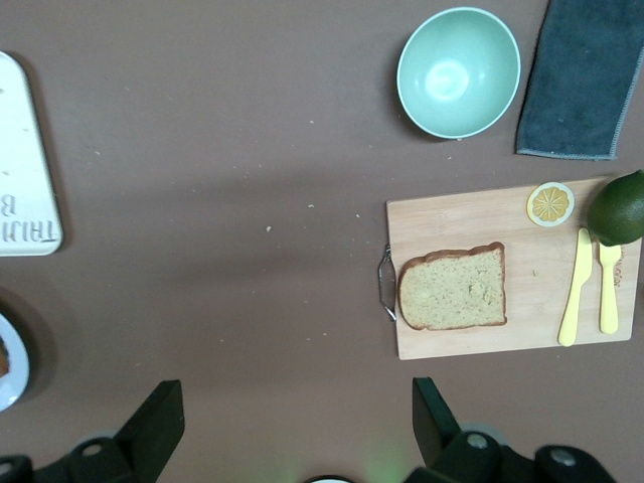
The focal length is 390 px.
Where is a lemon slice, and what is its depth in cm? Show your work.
Pixel: (550, 201)
Edge pixels: (527, 204), (574, 204)
Size in pixels = 574 − 527 = 47 px
True size ≈ 5.9 cm
Distance from the camera = focal length × true size / size in pixels = 390 × 5.9 / 47 = 49.0 cm
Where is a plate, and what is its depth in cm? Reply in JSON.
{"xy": [16, 387], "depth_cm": 58.8}
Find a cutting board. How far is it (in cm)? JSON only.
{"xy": [468, 220], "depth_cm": 50.9}
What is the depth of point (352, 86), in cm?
47.7
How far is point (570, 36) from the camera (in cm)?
44.7
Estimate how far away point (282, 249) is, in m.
0.540
